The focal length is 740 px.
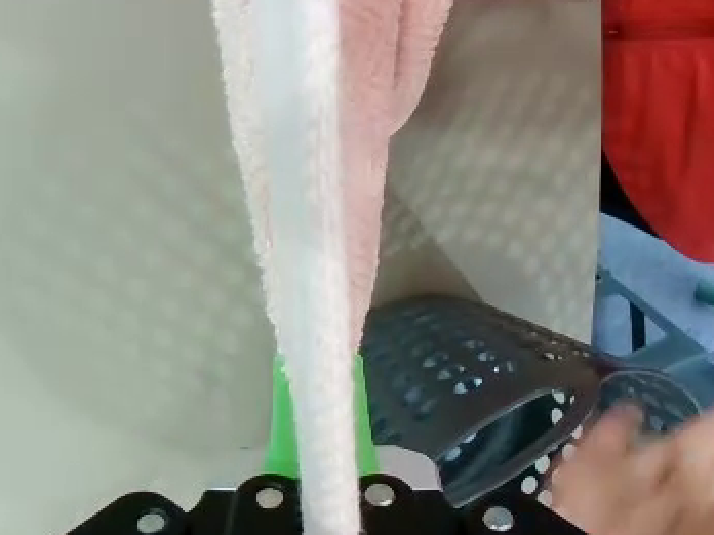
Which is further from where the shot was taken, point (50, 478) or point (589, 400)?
point (50, 478)

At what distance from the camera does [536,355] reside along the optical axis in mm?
364

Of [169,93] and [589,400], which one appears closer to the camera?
[589,400]

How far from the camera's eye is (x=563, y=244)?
55.4 cm

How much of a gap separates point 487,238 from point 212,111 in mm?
216

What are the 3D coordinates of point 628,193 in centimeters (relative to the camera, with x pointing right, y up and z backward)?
(23.4, 6.0, -60.5)

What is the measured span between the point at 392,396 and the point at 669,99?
0.980 ft

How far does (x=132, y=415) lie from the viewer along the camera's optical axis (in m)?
0.483

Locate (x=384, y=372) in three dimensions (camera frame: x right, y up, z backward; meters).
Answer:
(0.016, -0.058, -0.409)

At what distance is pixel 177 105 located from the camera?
17.17 inches

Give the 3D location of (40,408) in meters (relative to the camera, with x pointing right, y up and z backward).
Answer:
(-0.211, -0.098, -0.461)

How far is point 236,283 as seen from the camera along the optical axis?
1.573ft

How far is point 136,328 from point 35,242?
86mm

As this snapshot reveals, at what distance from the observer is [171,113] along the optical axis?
1.432ft

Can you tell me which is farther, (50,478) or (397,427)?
(50,478)

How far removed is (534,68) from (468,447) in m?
0.295

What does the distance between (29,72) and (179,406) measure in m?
0.242

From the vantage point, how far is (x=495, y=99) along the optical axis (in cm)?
50.2

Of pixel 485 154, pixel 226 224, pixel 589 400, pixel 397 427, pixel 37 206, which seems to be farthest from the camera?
pixel 485 154

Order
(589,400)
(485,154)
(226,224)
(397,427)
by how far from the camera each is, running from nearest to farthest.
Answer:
(589,400) → (397,427) → (226,224) → (485,154)

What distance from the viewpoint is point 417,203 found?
505 millimetres

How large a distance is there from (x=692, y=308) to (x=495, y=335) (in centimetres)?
168.5

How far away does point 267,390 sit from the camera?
508 millimetres
